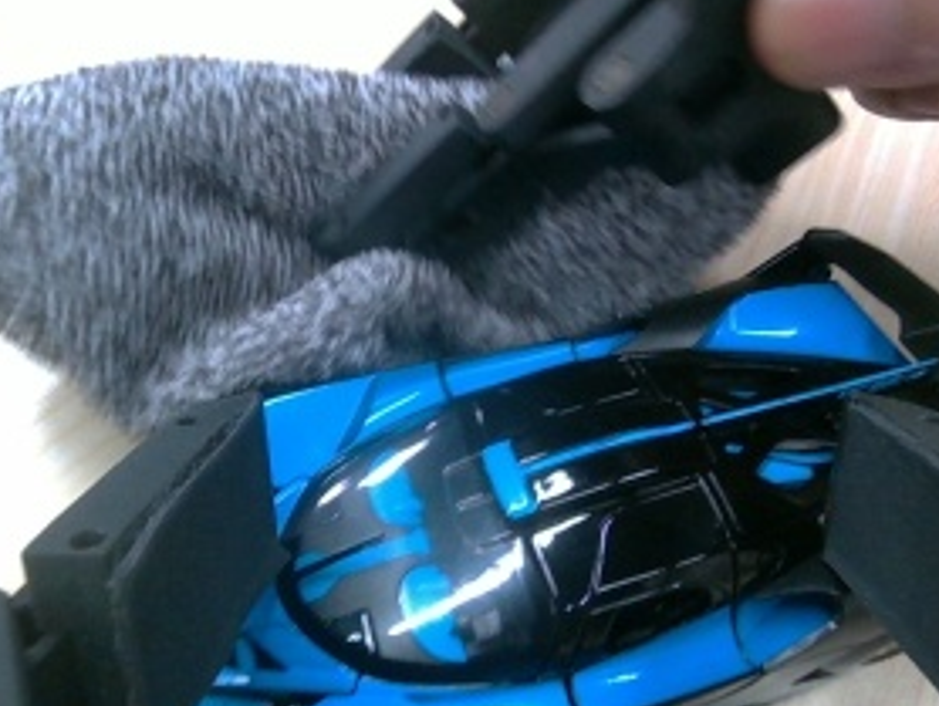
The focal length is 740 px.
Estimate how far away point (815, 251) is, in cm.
13.7
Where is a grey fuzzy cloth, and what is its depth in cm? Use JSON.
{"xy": [109, 194], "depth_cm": 11.5}
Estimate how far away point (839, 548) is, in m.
0.086
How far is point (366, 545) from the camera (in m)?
0.099
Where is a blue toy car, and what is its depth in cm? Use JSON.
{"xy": [555, 589], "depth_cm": 9.1}
